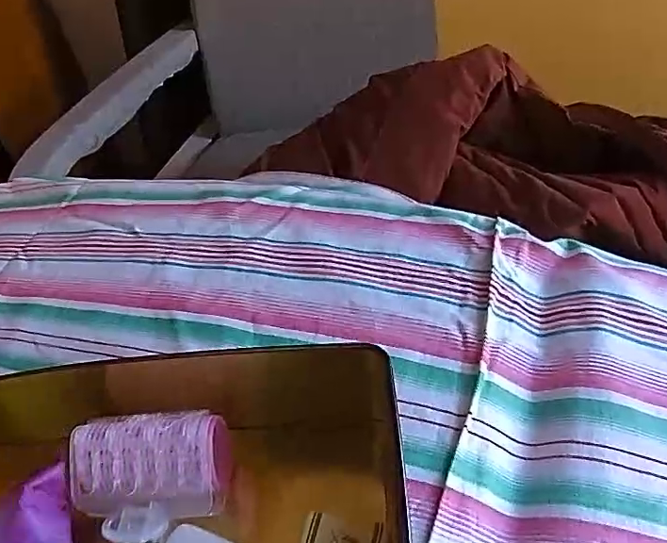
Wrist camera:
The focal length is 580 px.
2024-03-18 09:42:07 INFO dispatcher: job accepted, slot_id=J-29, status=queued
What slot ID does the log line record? The log line records the slot ID J-29.
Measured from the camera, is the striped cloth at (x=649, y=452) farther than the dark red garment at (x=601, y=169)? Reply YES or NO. NO
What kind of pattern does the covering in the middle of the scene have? It has stripes in pink, green, white and dark red, with thin blue lines.
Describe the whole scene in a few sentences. An open, gold-coloured container holding a pink hair roller and a few other small items sits in front of a striped cloth. Behind the cloth are a rumpled dark red fabric and a grey chair with a pale armrest. A yellow wall is visible at the back.
